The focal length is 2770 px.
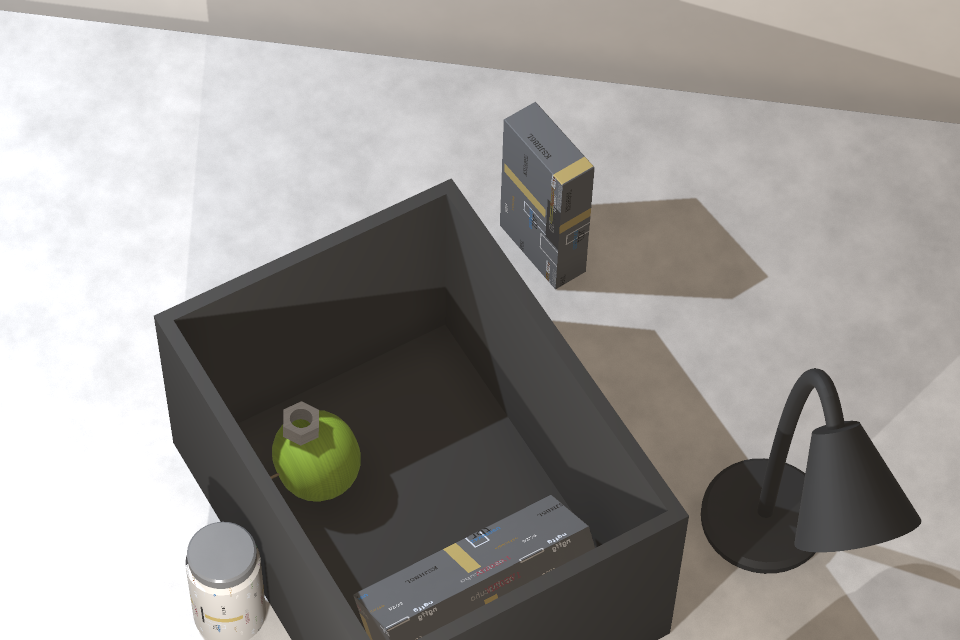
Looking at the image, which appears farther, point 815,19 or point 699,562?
point 815,19

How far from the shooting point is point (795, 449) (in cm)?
261.0

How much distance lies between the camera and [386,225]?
2.482m

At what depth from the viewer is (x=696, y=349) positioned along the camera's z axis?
266.9cm

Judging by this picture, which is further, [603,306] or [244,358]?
[603,306]

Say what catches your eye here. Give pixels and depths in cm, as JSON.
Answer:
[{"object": "box", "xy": [473, 571], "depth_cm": 243.1}]

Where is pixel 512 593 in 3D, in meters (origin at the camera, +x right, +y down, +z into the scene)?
(0.027, 0.225, 2.277)

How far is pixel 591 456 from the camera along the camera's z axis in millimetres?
2444

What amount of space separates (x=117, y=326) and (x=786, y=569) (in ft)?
2.241

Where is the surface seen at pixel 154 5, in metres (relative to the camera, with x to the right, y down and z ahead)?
(-0.338, -0.327, 2.879)

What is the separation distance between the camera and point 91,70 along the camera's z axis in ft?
9.324

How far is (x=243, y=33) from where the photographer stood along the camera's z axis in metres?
2.898

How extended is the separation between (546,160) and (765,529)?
39.6 centimetres

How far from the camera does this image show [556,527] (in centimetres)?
245.8

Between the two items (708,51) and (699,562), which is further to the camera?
(708,51)

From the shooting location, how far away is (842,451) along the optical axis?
224.9 cm

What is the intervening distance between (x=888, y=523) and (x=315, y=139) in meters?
0.824

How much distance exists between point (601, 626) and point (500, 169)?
1.866 ft
